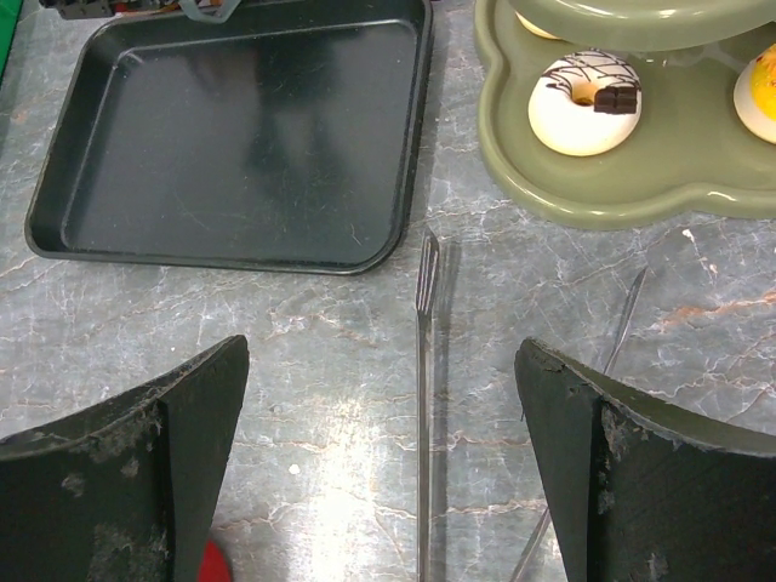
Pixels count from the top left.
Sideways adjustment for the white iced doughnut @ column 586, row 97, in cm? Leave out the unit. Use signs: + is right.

13.0

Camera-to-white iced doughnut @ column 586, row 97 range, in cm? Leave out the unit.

29.5

